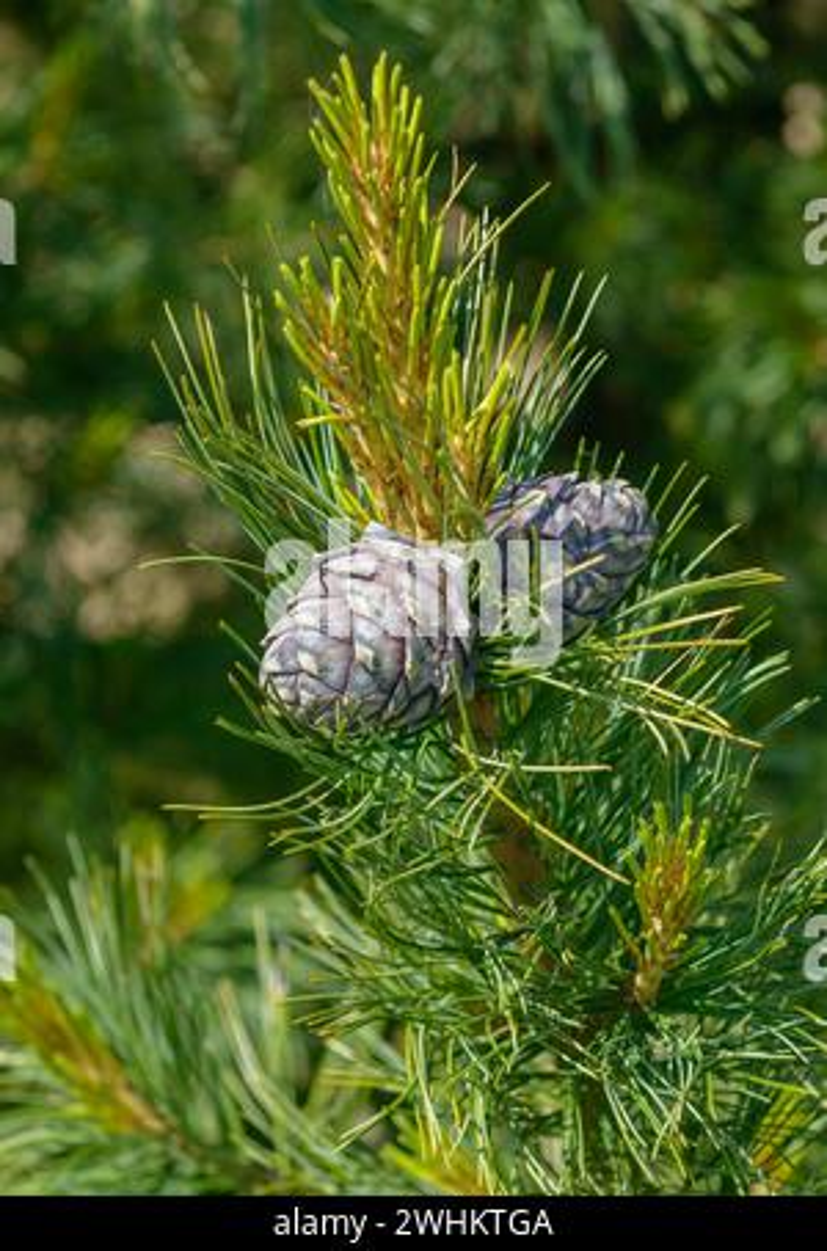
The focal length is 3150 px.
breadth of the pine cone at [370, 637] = 0.054 metres
